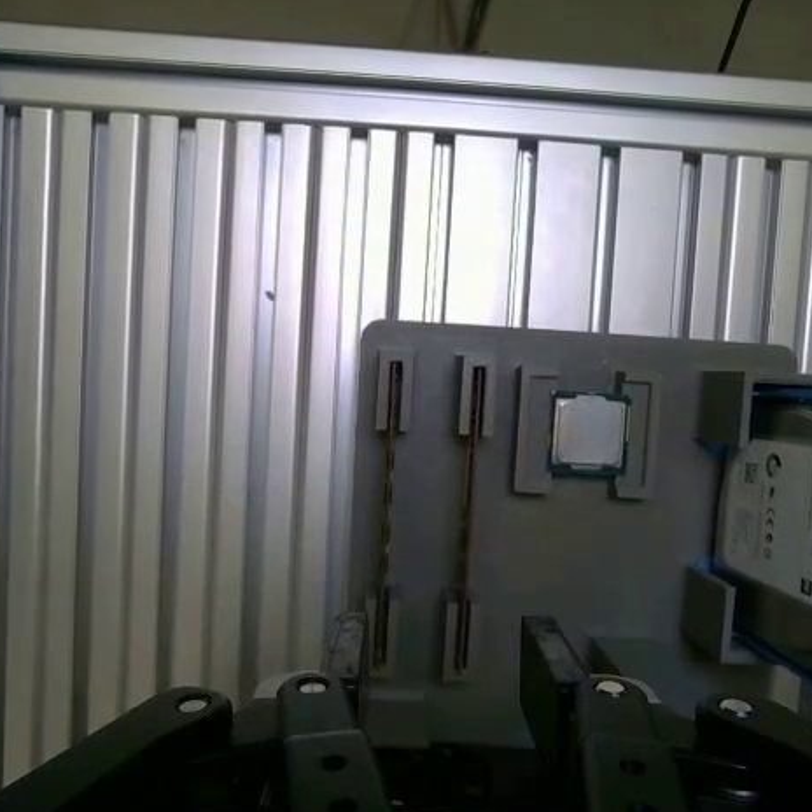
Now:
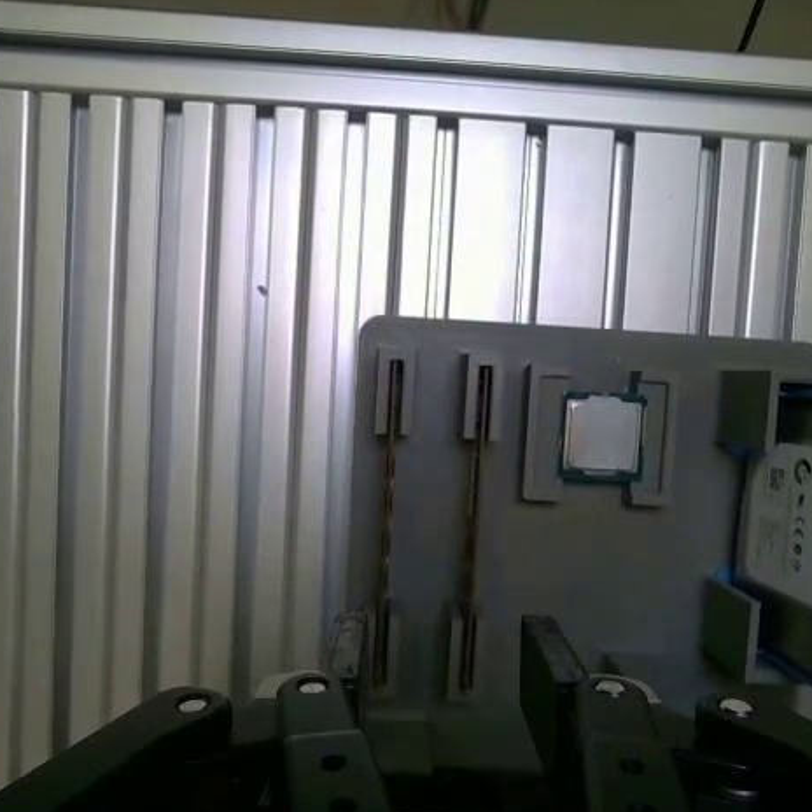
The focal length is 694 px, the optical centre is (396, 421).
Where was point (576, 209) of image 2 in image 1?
[565, 219]
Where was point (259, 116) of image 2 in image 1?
[268, 132]
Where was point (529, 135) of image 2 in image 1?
[521, 150]
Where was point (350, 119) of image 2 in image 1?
[353, 135]
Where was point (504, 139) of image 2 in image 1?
[498, 153]
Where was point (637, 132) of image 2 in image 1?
[623, 147]
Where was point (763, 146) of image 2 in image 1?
[741, 160]
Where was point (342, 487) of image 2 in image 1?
[344, 480]
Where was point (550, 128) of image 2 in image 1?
[541, 144]
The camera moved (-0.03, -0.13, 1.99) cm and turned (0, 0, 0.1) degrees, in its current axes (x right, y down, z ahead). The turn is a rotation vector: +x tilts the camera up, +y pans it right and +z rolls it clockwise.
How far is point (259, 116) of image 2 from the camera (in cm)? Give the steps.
In image 1: (268, 132)
Lens distortion: small
Corrected for the turn = (268, 132) rotated by (0, 0, -0.1) degrees = (267, 132)
Shift in y = 132 - 116 = 16 px
Pixels from centre = 132 - 421 = -289 px
Depth = (focal length * move down - pixels from centre * move ahead) / shift = (694 * (-0.13) - (-289) * 1.99) / 16 = (-90.22 - (-575.11)) / 16 = 484.89 / 16 = 30.3 cm
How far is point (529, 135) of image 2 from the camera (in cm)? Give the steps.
In image 1: (521, 150)
Lens distortion: small
Corrected for the turn = (521, 150) rotated by (0, 0, -0.1) degrees = (521, 150)
Shift in y = 150 - 135 = 15 px
Pixels from centre = 150 - 421 = -271 px
Depth = (focal length * move down - pixels from centre * move ahead) / shift = (694 * (-0.13) - (-271) * 1.99) / 15 = (-90.22 - (-539.29)) / 15 = 449.07 / 15 = 29.9 cm
